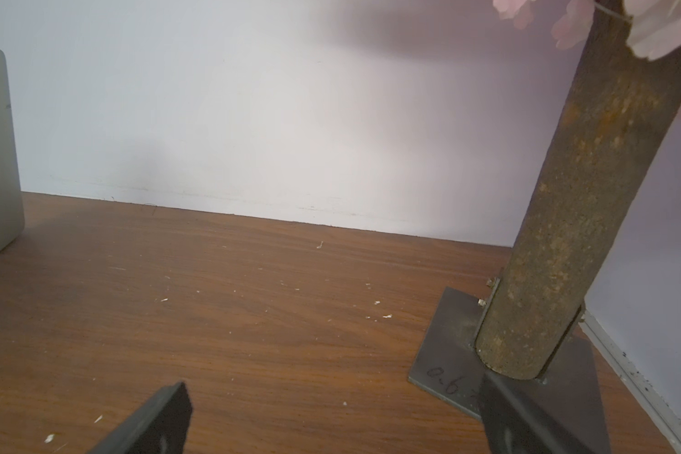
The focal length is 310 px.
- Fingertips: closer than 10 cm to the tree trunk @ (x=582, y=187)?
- No.
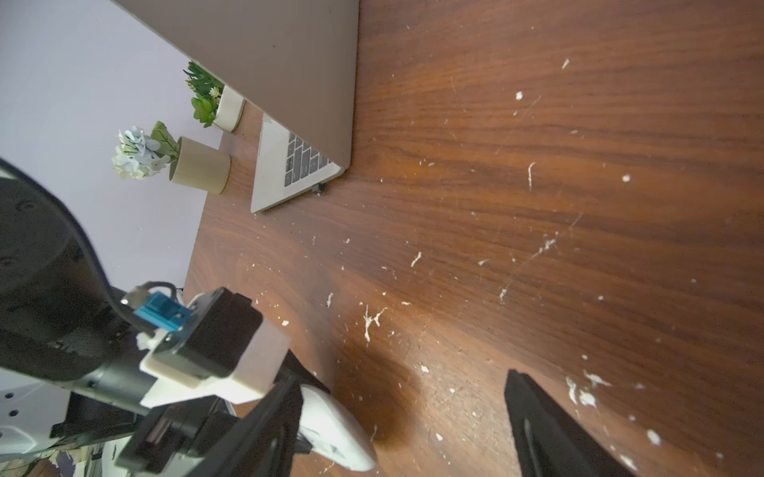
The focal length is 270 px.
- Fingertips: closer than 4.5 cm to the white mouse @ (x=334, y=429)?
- No.
